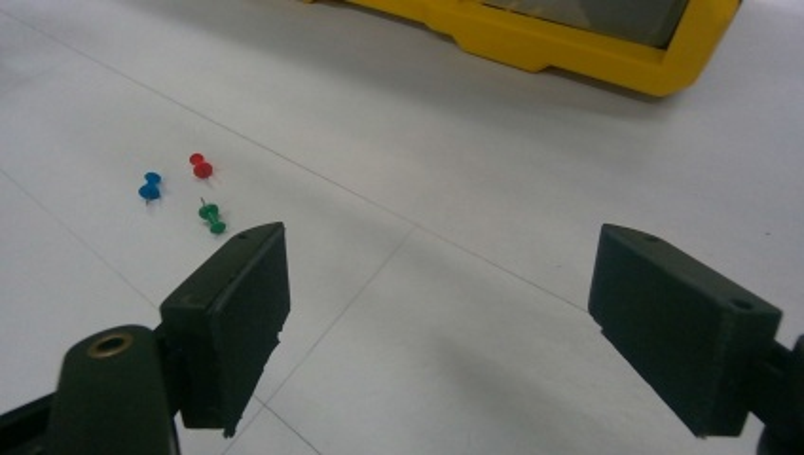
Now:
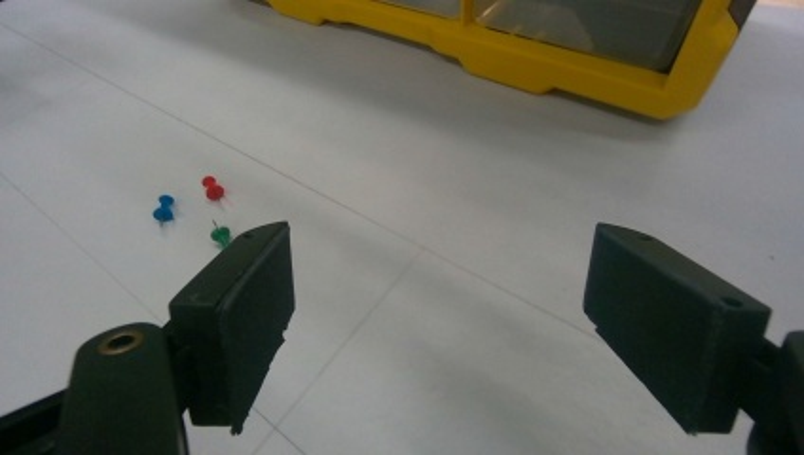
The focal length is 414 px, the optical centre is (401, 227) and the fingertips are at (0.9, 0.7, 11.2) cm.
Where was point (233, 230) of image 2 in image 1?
[222, 207]
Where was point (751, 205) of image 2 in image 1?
[748, 182]
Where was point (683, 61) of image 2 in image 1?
[681, 36]
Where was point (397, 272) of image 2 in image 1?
[389, 248]
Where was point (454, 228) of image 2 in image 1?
[447, 205]
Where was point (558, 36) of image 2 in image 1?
[554, 12]
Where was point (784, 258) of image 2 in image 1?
[781, 235]
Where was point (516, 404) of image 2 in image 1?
[511, 380]
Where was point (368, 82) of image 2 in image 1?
[361, 60]
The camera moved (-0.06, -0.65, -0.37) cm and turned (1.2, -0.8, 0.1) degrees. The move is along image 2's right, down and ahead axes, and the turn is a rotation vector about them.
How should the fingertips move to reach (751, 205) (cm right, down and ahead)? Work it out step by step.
In image 1: (748, 182)
Lens distortion: small
Without the rotation = (748, 182) rotated by (-1.2, 0.8, -0.1) degrees = (757, 190)
Shift in y = 190 - 205 = -15 px
Pixels from centre = 190 - 227 = -37 px
Depth = (focal length * move down - pixels from centre * move ahead) / shift = (414 * (-0.65) - (-37) * (-0.37)) / (-15) = (-269.1 - 13.69) / (-15) = -282.79 / (-15) = 18.9 cm
Right of the camera ~ 16.2 cm
Down from the camera ~ -1.0 cm
Offset = (right, down, depth) - fingertips = (16.2, -1.0, 18.9) - (0.9, 0.7, 11.2) = (15.3, -1.7, 7.7) cm
Between the fingers? no
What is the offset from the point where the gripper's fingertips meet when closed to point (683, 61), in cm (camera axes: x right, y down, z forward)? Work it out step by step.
In image 1: (681, 36)
Lens distortion: small
Without the rotation = (681, 36) rotated by (-1.2, 0.8, -0.1) degrees = (686, 44)
Shift in y = 44 - 61 = -17 px
Pixels from centre = 44 - 227 = -183 px
Depth = (focal length * move down - pixels from centre * move ahead) / shift = (414 * (-0.65) - (-183) * (-0.37)) / (-17) = (-269.1 - 67.71) / (-17) = -336.81 / (-17) = 19.8 cm
Right of the camera ~ 13.7 cm
Down from the camera ~ -8.0 cm
Offset = (right, down, depth) - fingertips = (13.7, -8.0, 19.8) - (0.9, 0.7, 11.2) = (12.8, -8.7, 8.6) cm
Between the fingers? no
